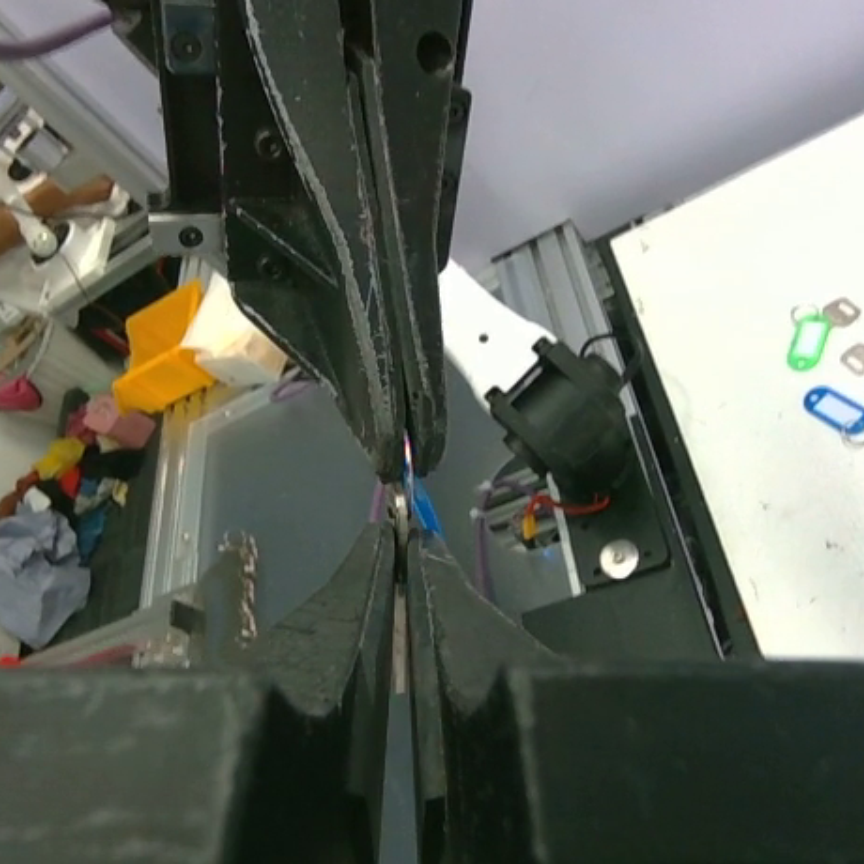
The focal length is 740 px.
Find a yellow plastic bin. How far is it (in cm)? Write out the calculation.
Position in the image: (162, 374)
Edge pixels: (152, 305), (167, 405)
Span in the image = sqrt((167 - 152)^2 + (405 - 305)^2) = 101 px
Actual span: about 13.9 cm
Depth = focal length * actual span / span in the image = 740 * 13.9 / 101 = 101.8 cm
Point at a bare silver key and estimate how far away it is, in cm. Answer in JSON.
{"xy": [863, 357], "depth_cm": 53.5}
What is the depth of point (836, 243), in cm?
59.0
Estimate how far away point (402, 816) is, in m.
0.558
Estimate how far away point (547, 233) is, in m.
0.775
